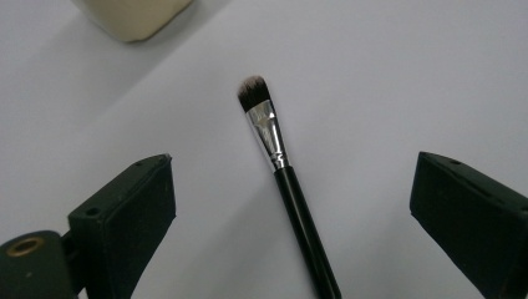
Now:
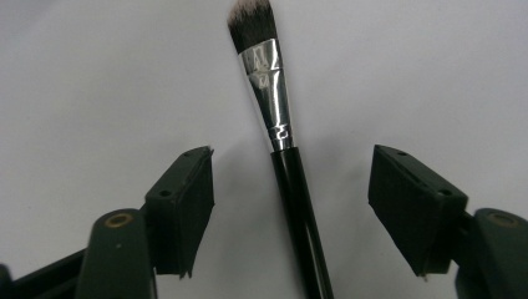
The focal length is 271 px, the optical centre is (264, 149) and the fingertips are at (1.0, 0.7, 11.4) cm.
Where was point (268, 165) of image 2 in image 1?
[272, 182]
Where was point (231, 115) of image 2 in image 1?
[242, 151]
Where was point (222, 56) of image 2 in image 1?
[234, 116]
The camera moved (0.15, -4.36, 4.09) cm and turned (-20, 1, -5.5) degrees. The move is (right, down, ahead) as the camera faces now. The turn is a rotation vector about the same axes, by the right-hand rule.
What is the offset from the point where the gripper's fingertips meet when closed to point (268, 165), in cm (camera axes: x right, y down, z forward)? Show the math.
In image 1: (272, 182)
Lens distortion: small
Corrected for the turn = (272, 182) rotated by (20, -1, 5.5) degrees = (269, 87)
Parallax in y = 87 - 165 = -78 px
Pixels from centre = 87 - 149 = -62 px
Depth = (focal length · move down - pixels from centre · move ahead) / parallax = (271 · (-4.36) - (-62) · 4.09) / (-78) = (-1181.56 - (-253.58)) / (-78) = -927.98 / (-78) = 11.9 cm
Right of the camera = (x - centre x) · depth / focal length = (268 - 264) · 11.9 / 271 = 0.2 cm
Down from the camera = (y - centre y) · depth / focal length = (165 - 149) · 11.9 / 271 = 0.7 cm
Offset = (right, down, depth) - fingertips = (0.2, 0.7, 11.9) - (1.0, 0.7, 11.4) = (-0.8, 0.0, 0.5) cm
If I closed now, would that point be between the fingertips? maybe
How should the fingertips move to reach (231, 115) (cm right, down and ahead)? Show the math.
In image 1: (242, 151)
Lens distortion: small
Corrected for the turn = (242, 151) rotated by (20, -1, 5.5) degrees = (240, 50)
Parallax in y = 50 - 115 = -65 px
Pixels from centre = 50 - 149 = -99 px
Depth = (focal length · move down - pixels from centre · move ahead) / parallax = (271 · (-4.36) - (-99) · 4.09) / (-65) = (-1181.56 - (-404.91)) / (-65) = -776.65 / (-65) = 11.9 cm
Right of the camera = (x - centre x) · depth / focal length = (231 - 264) · 11.9 / 271 = -1.4 cm
Down from the camera = (y - centre y) · depth / focal length = (115 - 149) · 11.9 / 271 = -1.5 cm
Offset = (right, down, depth) - fingertips = (-1.4, -1.5, 11.9) - (1.0, 0.7, 11.4) = (-2.4, -2.2, 0.5) cm
If I closed now, would that point be between the fingertips? no
